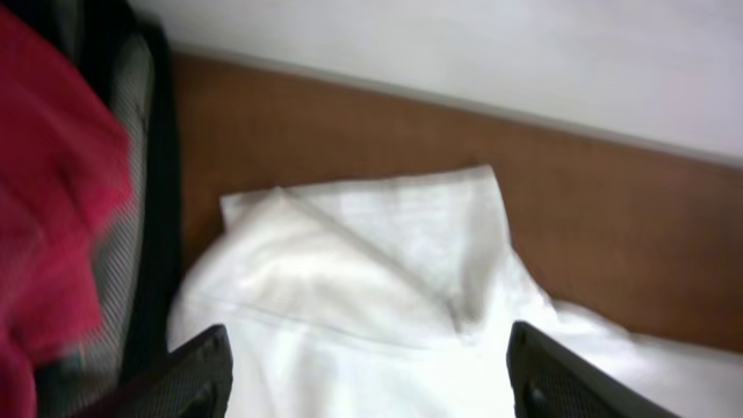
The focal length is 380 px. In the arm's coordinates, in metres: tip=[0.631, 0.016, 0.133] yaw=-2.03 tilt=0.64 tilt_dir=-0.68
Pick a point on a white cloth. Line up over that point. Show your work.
White cloth: pixel (362, 280)
Where the gripper would land: (333, 302)
Gap right in the picture ≈ 0.018 m
Gap up in the picture ≈ 0.013 m
Picture right, in the arm's axes = (cos(yaw), sin(yaw)) = (cos(-2.03), sin(-2.03)) = (-0.443, -0.896)
Picture up, in the arm's axes = (-sin(yaw), cos(yaw)) = (0.896, -0.443)
Move = gap right × picture right + gap up × picture up = 0.018 × (-0.443, -0.896) + 0.013 × (0.896, -0.443) = (0.004, -0.022) m
Goal = tip + move = (0.631, 0.016) + (0.004, -0.022) = (0.635, -0.006) m
Distance to move = √(0.004² + (-0.022)²) = 0.022 m
Lined up before the move (within 0.02 m)? 0.022 ≥ 0.02, so no
